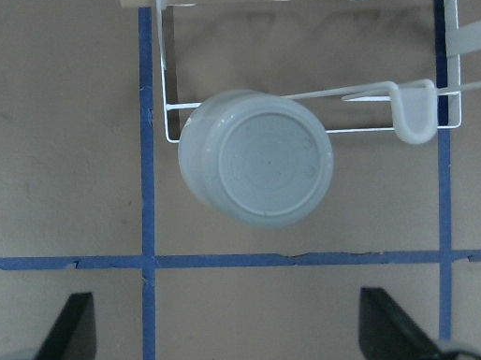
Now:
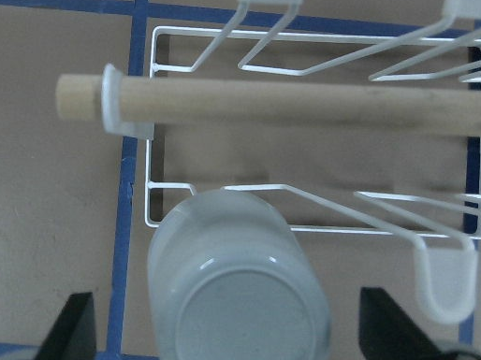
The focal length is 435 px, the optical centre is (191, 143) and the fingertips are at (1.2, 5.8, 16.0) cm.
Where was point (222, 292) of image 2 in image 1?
[250, 132]
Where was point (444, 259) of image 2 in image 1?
[413, 96]
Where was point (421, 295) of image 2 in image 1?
[397, 125]
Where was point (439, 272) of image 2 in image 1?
[409, 106]
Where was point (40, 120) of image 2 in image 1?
[65, 58]
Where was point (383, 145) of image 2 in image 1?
[364, 57]
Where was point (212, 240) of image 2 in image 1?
[238, 100]
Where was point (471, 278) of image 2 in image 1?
[433, 109]
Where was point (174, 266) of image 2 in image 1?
[210, 122]
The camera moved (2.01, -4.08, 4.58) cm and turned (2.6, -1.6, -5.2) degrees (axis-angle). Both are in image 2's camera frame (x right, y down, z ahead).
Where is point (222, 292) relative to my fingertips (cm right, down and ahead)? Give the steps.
Same point in image 1: (250, 132)
Lens distortion: small
Corrected for the turn = (250, 132) rotated by (-2.6, 1.6, 5.2) degrees = (262, 158)
Parallax in y = 158 - 292 = -134 px
Pixels from centre = 158 - 143 = 15 px
Depth = (focal length * move down - pixels from centre * move ahead) / parallax = (435 * (-4.08) - 15 * 4.58) / (-134) = (-1774.8 - 68.7) / (-134) = -1843.5 / (-134) = 13.8 cm
Right of the camera = (x - centre x) * depth / focal length = (222 - 191) * 13.8 / 435 = 1.0 cm
Down from the camera = (y - centre y) * depth / focal length = (292 - 143) * 13.8 / 435 = 4.7 cm
From the fingertips = (right, down, depth) - fingertips = (1.0, 4.7, 13.8) - (1.2, 5.8, 16.0) = (-0.2, -1.1, -2.2) cm
Would the fingertips close on that exact spot? maybe
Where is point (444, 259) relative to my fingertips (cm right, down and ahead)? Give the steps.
Same point in image 1: (413, 96)
Lens distortion: small
Corrected for the turn = (413, 96) rotated by (-2.6, 1.6, 5.2) degrees = (430, 136)
Parallax in y = 136 - 259 = -123 px
Pixels from centre = 136 - 143 = -7 px
Depth = (focal length * move down - pixels from centre * move ahead) / parallax = (435 * (-4.08) - (-7) * 4.58) / (-123) = (-1774.8 - (-32.06)) / (-123) = -1742.74 / (-123) = 14.2 cm
Right of the camera = (x - centre x) * depth / focal length = (444 - 191) * 14.2 / 435 = 8.3 cm
Down from the camera = (y - centre y) * depth / focal length = (259 - 143) * 14.2 / 435 = 3.8 cm
From the fingertips = (right, down, depth) - fingertips = (8.3, 3.8, 14.2) - (1.2, 5.8, 16.0) = (7.1, -2.0, -1.8) cm
Would the fingertips close on that exact spot? no
